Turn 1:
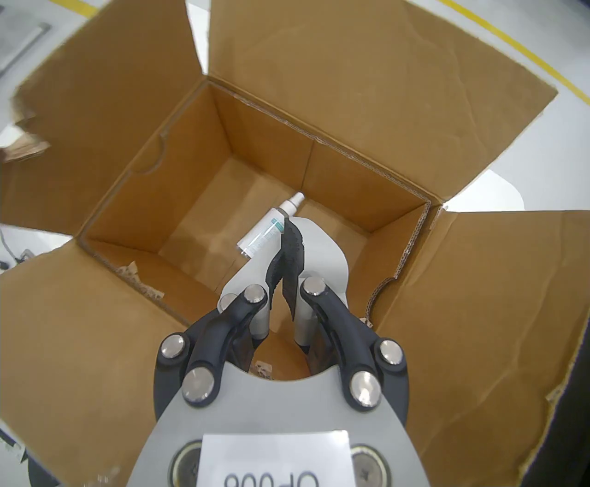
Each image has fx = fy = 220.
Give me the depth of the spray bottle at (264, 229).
0.346m
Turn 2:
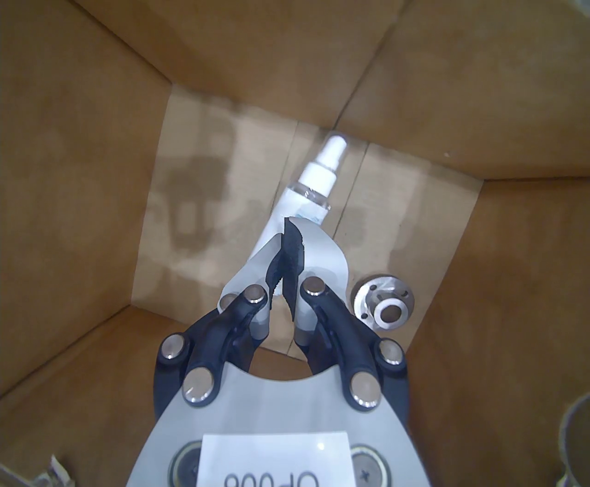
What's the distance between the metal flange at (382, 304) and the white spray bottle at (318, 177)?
0.121m
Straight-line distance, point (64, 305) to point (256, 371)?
0.159m
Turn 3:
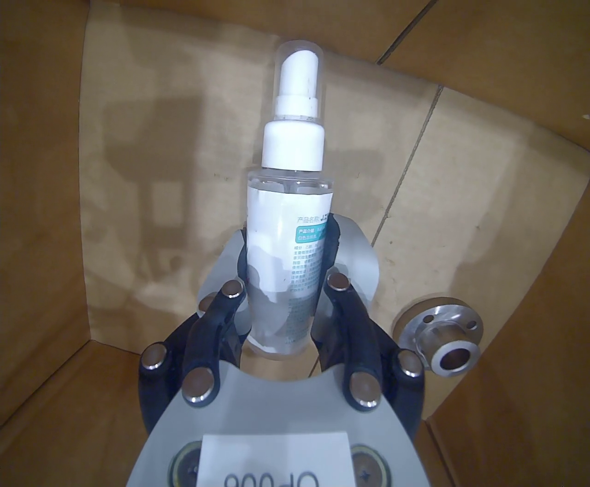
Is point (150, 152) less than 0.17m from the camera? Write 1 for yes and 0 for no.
1
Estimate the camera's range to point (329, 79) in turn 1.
0.206m
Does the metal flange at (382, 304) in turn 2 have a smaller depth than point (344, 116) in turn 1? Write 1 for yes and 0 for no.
1
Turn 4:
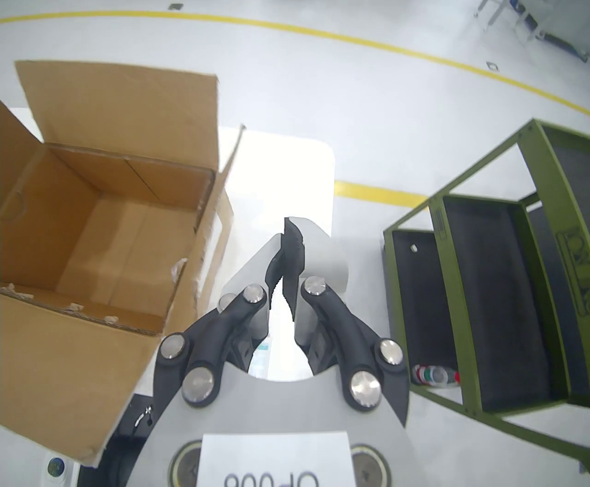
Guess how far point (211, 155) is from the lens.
0.325m
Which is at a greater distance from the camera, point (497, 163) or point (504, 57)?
point (504, 57)
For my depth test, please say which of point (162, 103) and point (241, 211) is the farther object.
point (241, 211)
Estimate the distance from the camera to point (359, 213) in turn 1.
0.341m
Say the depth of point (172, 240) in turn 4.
0.454m
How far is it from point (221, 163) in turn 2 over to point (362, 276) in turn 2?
0.166m
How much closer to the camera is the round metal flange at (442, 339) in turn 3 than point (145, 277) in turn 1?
0.119m
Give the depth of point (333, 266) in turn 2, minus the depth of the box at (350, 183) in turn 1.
-0.195m
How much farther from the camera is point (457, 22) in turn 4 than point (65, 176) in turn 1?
1.864m
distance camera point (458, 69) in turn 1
0.155m
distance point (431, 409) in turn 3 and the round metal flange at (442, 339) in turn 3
0.104m
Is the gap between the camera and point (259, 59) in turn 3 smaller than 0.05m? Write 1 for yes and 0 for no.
0
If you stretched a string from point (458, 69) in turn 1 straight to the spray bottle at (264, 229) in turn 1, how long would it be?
0.281m
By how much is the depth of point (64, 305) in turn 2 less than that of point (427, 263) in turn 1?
0.063m
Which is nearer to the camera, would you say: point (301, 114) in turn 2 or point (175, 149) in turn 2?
point (301, 114) in turn 2
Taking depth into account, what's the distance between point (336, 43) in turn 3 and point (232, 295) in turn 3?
0.113m
